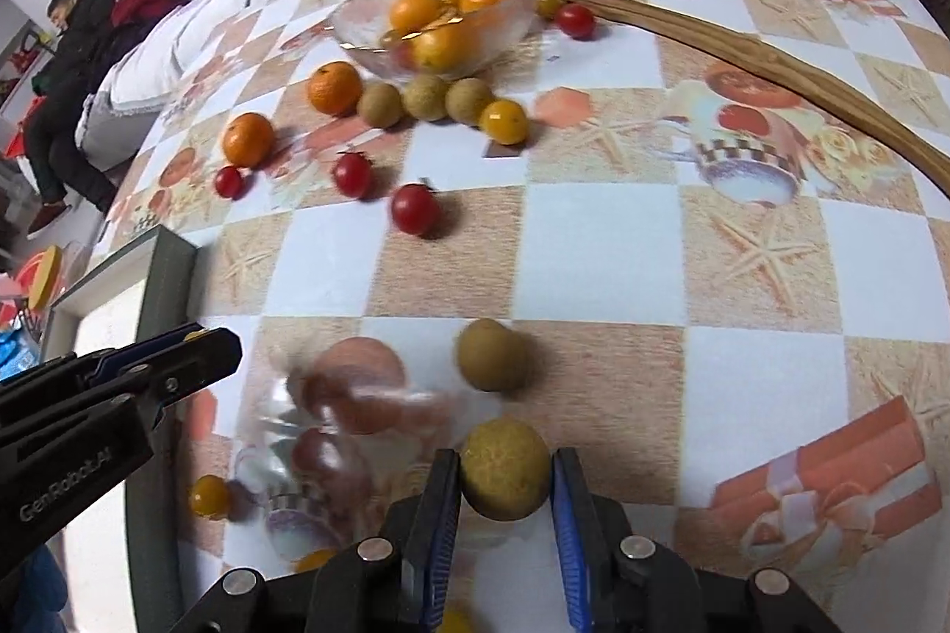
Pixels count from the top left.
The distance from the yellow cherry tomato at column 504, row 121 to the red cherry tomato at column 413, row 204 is 6 cm.
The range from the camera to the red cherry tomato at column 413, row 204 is 18 cm.
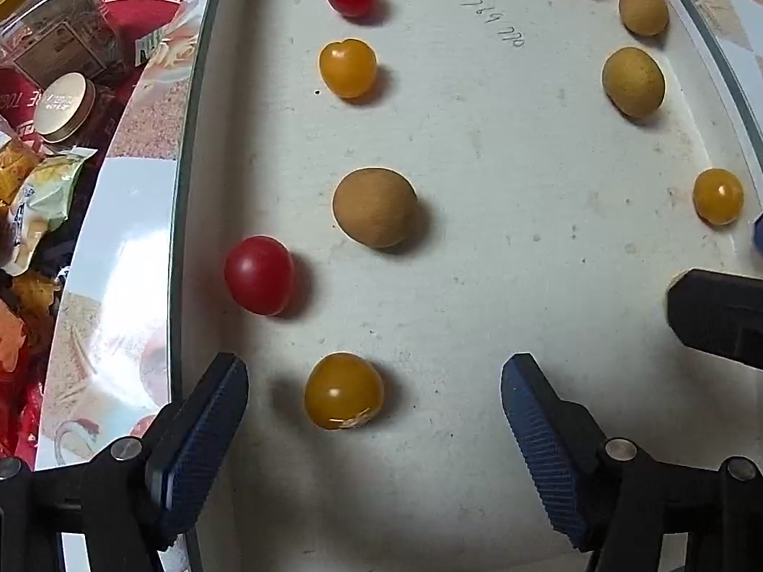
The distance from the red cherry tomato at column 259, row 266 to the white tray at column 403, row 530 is 9 cm.
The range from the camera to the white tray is 12 cm.
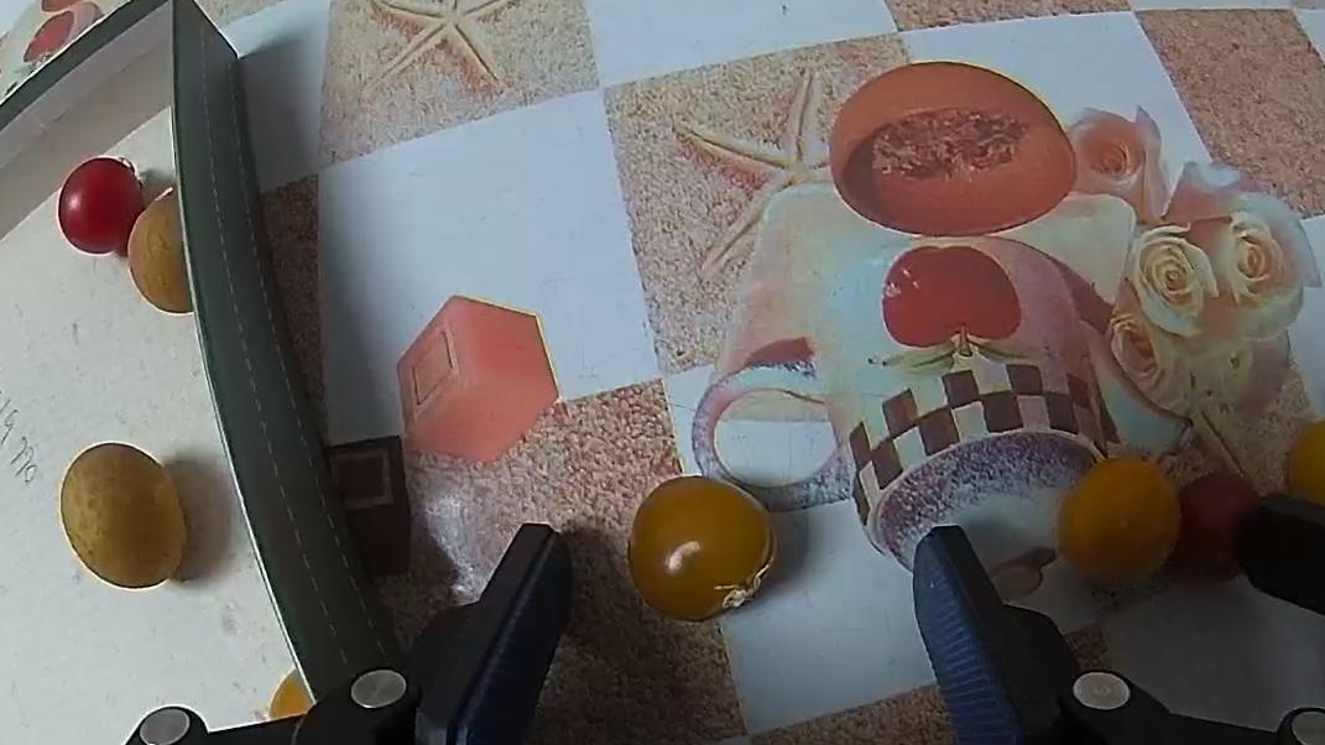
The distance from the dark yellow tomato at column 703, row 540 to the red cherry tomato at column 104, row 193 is 15 cm.
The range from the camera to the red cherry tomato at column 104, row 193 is 12 cm.
